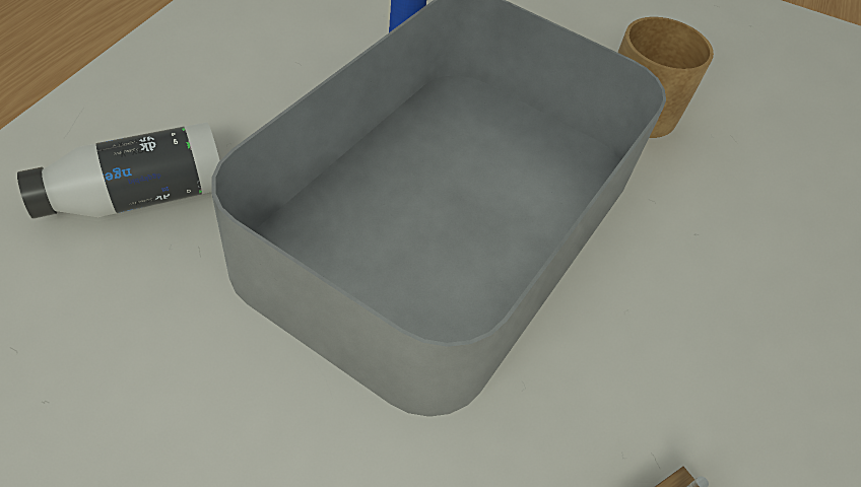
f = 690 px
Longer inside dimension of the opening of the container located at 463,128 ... 277mm
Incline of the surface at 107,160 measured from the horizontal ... 18 degrees
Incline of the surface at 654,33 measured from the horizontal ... 90 degrees
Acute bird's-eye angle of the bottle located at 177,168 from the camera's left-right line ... 24 degrees
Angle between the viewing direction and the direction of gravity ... 39 degrees
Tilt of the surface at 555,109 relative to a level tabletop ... 90 degrees
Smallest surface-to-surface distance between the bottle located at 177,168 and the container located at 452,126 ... 29mm
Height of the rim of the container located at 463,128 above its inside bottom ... 77mm
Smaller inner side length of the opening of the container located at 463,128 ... 179mm
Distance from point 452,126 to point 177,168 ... 209mm
